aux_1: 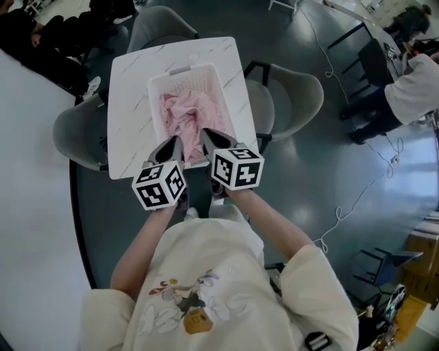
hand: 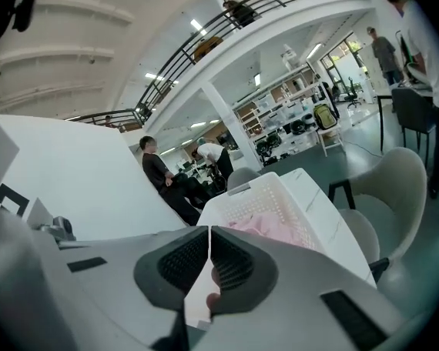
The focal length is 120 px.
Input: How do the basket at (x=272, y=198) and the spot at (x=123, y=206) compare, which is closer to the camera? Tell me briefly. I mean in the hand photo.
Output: The basket at (x=272, y=198).
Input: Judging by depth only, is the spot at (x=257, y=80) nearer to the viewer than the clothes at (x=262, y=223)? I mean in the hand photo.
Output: No
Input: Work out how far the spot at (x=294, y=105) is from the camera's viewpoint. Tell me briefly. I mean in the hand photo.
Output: 186 centimetres from the camera.
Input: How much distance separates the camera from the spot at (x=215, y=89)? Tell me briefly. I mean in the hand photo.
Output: Estimated at 214 centimetres.
